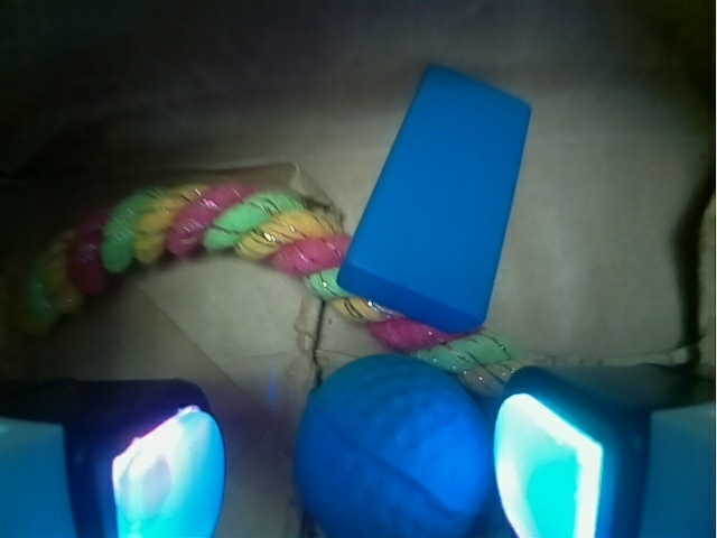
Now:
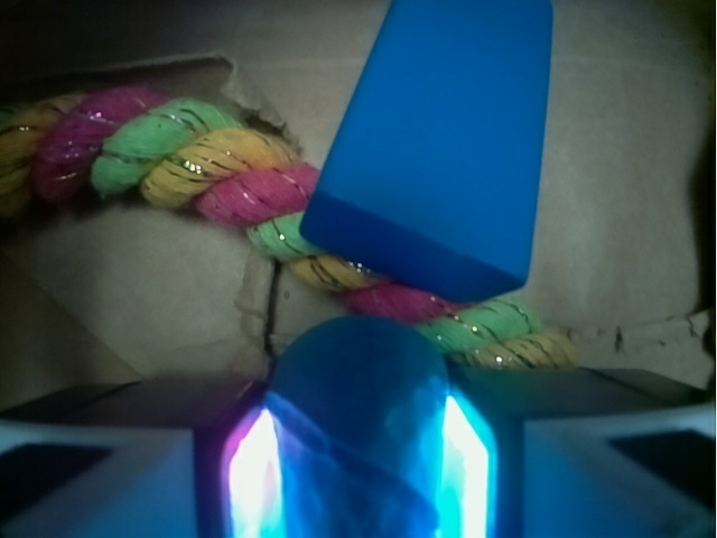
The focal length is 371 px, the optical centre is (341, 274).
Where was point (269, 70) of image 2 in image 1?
[321, 160]
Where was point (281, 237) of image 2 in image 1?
[324, 284]
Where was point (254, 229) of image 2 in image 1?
[307, 277]
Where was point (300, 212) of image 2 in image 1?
[337, 268]
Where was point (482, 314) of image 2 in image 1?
[466, 343]
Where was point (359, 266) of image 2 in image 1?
[376, 306]
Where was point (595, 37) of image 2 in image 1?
[583, 117]
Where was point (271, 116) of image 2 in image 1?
[321, 197]
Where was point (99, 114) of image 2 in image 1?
[211, 202]
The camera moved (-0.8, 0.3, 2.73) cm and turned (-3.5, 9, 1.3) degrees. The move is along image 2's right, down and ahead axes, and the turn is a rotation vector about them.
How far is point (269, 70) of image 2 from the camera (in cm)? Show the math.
Match in image 1: (321, 160)
Lens distortion: small
With the camera's turn undone = (321, 160) rotated by (3.5, -9, -1.3) degrees = (257, 133)
Shift in y = 133 - 70 = 63 px
Pixels from centre = 133 - 274 = -141 px
Depth = (focal length * move down - pixels from centre * move ahead) / shift = (371 * 0.3 - (-141) * 2.73) / 63 = (111.3 - (-384.93)) / 63 = 496.23 / 63 = 7.9 cm
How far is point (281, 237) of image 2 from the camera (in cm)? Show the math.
Match in image 1: (324, 284)
Lens distortion: small
With the camera's turn undone = (324, 284) rotated by (3.5, -9, -1.3) degrees = (265, 262)
Shift in y = 262 - 237 = 25 px
Pixels from centre = 262 - 274 = -12 px
Depth = (focal length * move down - pixels from centre * move ahead) / shift = (371 * 0.3 - (-12) * 2.73) / 25 = (111.3 - (-32.76)) / 25 = 144.06 / 25 = 5.8 cm
